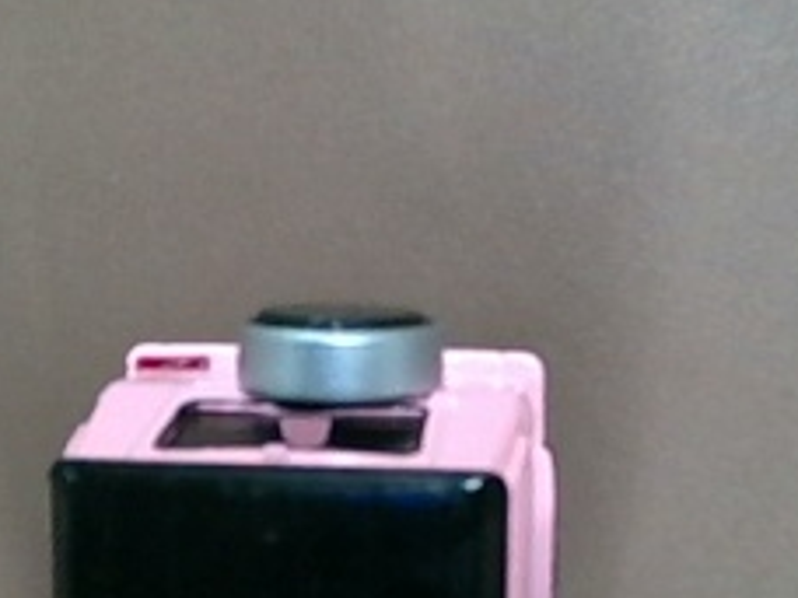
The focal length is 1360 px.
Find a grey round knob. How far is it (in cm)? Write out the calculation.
Location: (306, 351)
Edges: (243, 354), (439, 354)
Span in the image = 439 - 243 = 196 px
Physical span ~ 2.0 cm
Depth = focal length * physical span / span in the image = 1360 * 2.0 / 196 = 13.9 cm
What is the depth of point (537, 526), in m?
0.16
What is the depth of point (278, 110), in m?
0.17
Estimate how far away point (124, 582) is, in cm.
12.3
